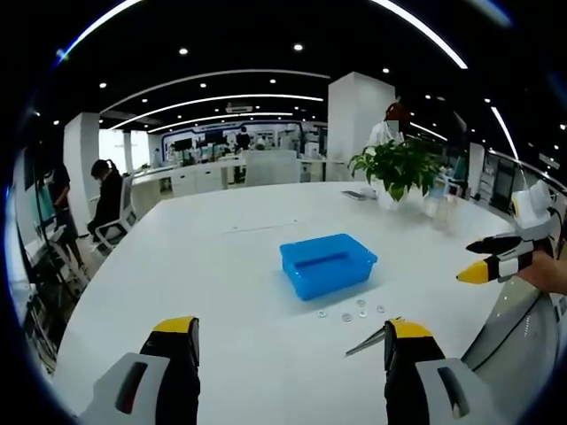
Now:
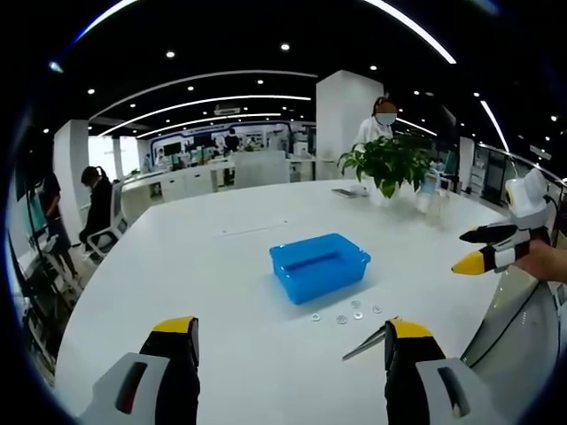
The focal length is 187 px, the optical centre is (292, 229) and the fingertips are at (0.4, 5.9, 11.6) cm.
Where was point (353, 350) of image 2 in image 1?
[356, 347]
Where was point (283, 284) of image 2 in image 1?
[292, 281]
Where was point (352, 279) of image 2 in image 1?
[358, 278]
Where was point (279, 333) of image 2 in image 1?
[285, 328]
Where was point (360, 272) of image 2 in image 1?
[366, 272]
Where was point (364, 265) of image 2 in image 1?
[370, 265]
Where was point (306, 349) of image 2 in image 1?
[311, 344]
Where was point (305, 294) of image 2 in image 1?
[312, 291]
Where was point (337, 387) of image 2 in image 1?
[339, 383]
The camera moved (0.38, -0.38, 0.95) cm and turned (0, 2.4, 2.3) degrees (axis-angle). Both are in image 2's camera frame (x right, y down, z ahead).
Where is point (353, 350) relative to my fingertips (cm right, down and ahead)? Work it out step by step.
In image 1: (356, 347)
Lens distortion: too large to triangulate
Estimated depth ≈ 21.7 cm
Right of the camera ≈ 8.6 cm
Down from the camera ≈ 17.3 cm
From the fingertips = (right, down, depth) - fingertips = (8.6, 17.3, 21.7) - (0.4, 5.9, 11.6) = (8.2, 11.4, 10.1) cm
Between the fingers? no
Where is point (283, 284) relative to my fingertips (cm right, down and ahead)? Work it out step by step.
In image 1: (292, 281)
Lens distortion: small
With the camera's turn undone = (292, 281) rotated by (0, -2.4, -2.3) degrees = (286, 281)
Disparity in x = 286 - 283 = 3 px, too small to triangulate
Estimated depth ≈ 32.7 cm
Right of the camera ≈ -1.6 cm
Down from the camera ≈ 9.9 cm
From the fingertips = (right, down, depth) - fingertips = (-1.6, 9.9, 32.7) - (0.4, 5.9, 11.6) = (-2.0, 4.0, 21.1) cm
Between the fingers? no
